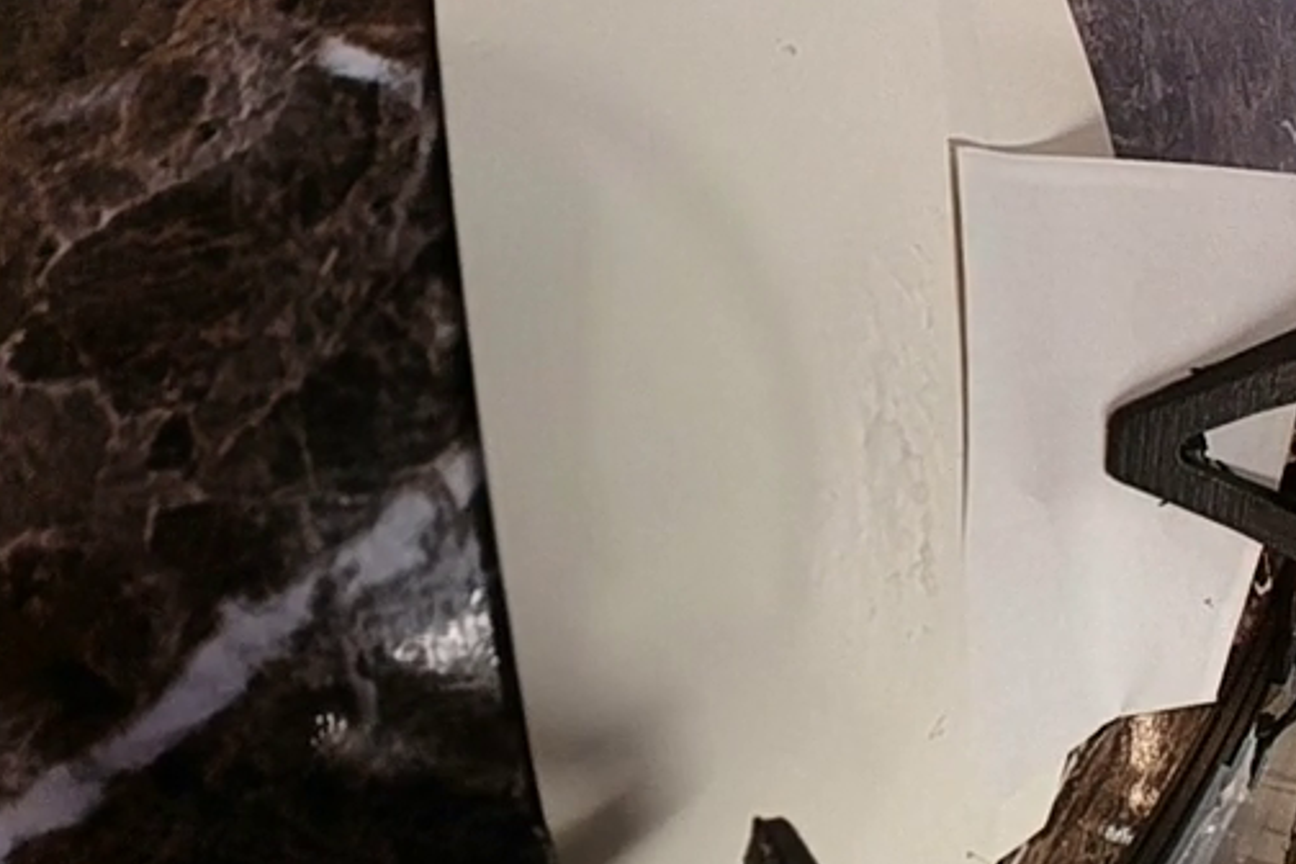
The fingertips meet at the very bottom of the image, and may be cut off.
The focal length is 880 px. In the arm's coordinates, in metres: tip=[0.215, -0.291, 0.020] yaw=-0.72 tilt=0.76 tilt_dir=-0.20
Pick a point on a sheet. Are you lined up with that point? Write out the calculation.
Sheet: at (1114, 273)
Where the gripper would land if lowered vertically: (605, 828)
Error right in the image ~ 0.112 m
Error up in the image ~ 0.071 m
Image right, in the arm's axes = (cos(yaw), sin(yaw)) = (cos(-0.72), sin(-0.72)) = (0.752, -0.659)
Image up, in the arm's axes = (-sin(yaw), cos(yaw)) = (0.659, 0.752)
Move = error right * image right + error up * image up = 0.112 * (0.752, -0.659) + 0.071 * (0.659, 0.752) = (0.131, -0.020) m
Target = tip + move = (0.215, -0.291) + (0.131, -0.020) = (0.346, -0.311) m
Length of the move = sqrt(0.131**2 + (-0.020)**2) = 0.133 m
Lined up (within 0.02 m)? 0.133 >= 0.02, so no
